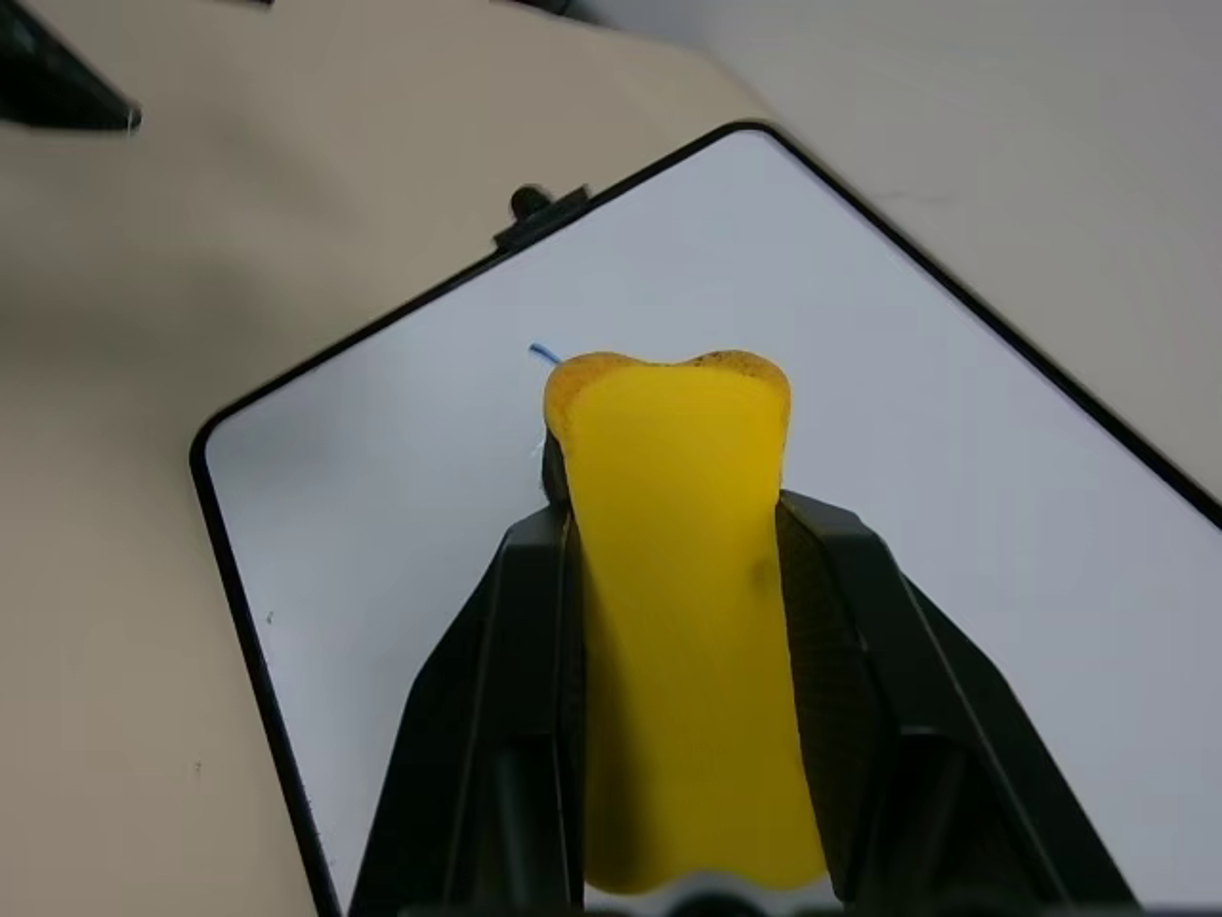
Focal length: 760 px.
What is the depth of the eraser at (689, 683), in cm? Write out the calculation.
True size ≈ 6.3 cm
Edges: (666, 364), (703, 872)
Apparent size = √((703 - 666)² + (872 - 364)²) = 509 px
Depth = focal length · true size / apparent size = 760 · 6.3 / 509 = 9.4 cm
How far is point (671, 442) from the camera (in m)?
0.10
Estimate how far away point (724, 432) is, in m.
0.10
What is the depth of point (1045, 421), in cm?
16.4
